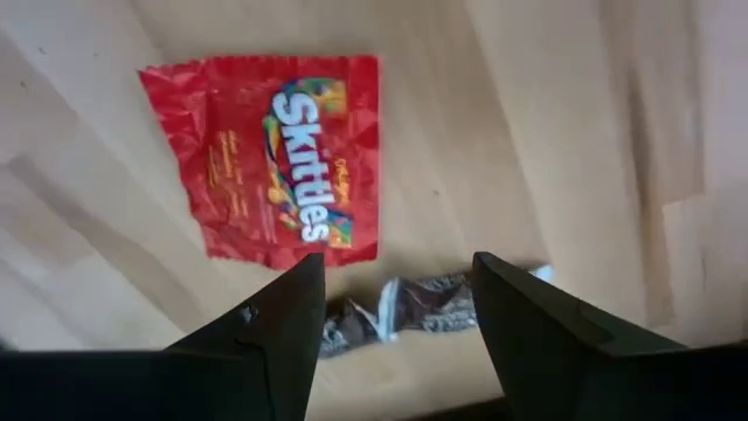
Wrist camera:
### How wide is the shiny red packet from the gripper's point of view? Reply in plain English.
The true width of the shiny red packet is 7.4 centimetres.

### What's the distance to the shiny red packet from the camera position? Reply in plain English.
The z-distance from the camera to the shiny red packet is 13.2 centimetres.

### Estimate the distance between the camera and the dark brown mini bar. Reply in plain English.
The distance between the lens and the dark brown mini bar is 16.1 centimetres.

